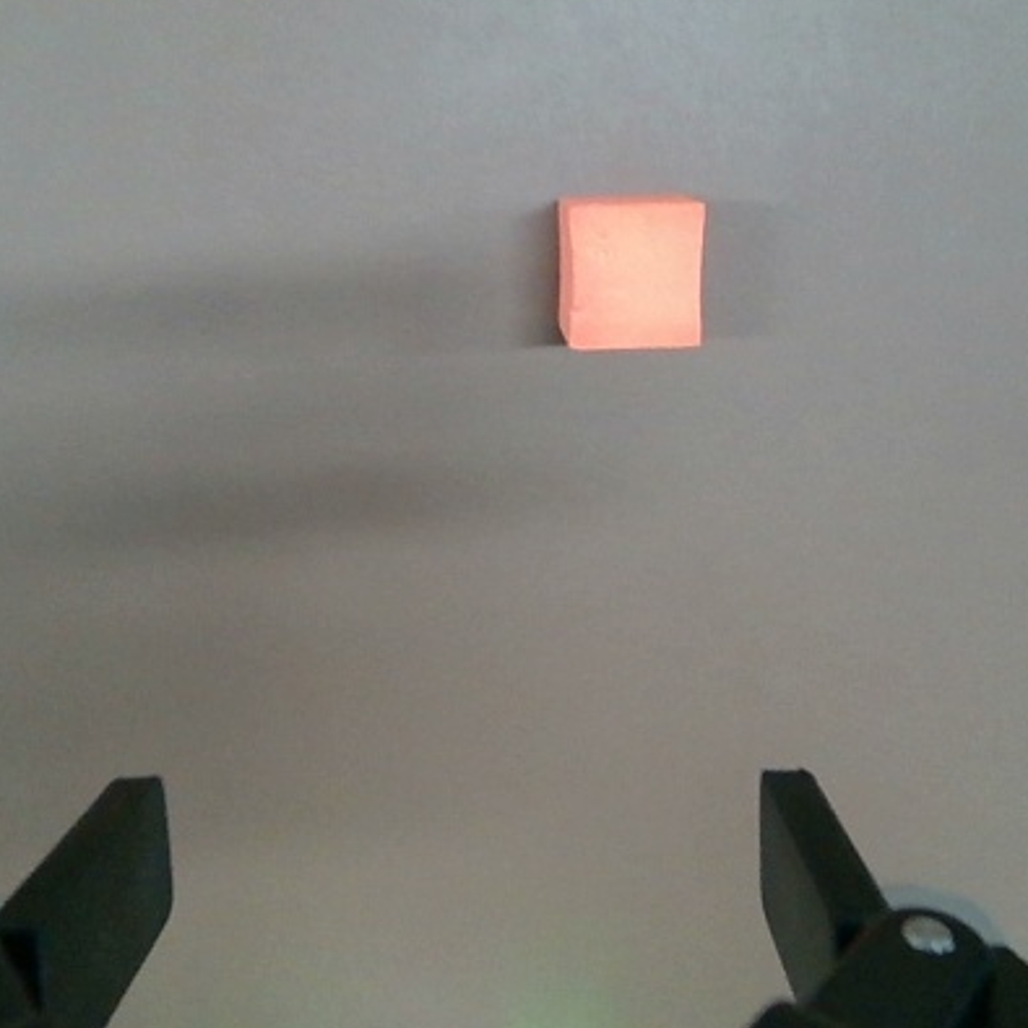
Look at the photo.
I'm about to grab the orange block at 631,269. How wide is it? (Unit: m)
About 0.06 metres.
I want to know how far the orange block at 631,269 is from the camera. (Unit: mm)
Roughly 443 millimetres from the viewpoint.
